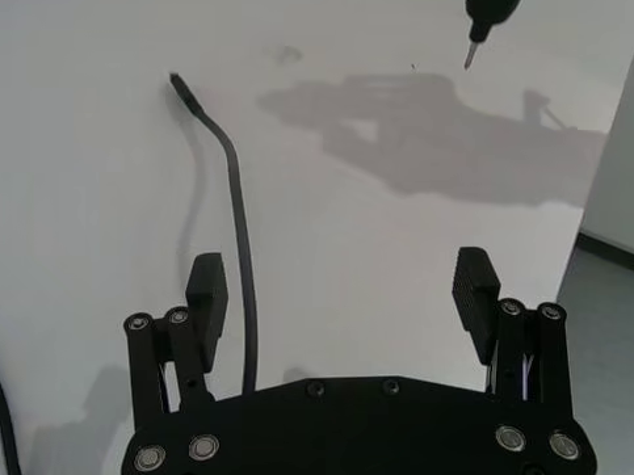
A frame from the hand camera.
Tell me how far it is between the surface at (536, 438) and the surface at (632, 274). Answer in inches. 47.2
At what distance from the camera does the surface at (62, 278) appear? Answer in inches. 10.8
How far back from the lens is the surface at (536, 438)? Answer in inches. 4.0
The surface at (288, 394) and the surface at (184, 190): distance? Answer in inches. 8.4
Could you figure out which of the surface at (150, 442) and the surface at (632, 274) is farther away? surface at (632, 274)
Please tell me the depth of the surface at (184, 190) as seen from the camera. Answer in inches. 12.0
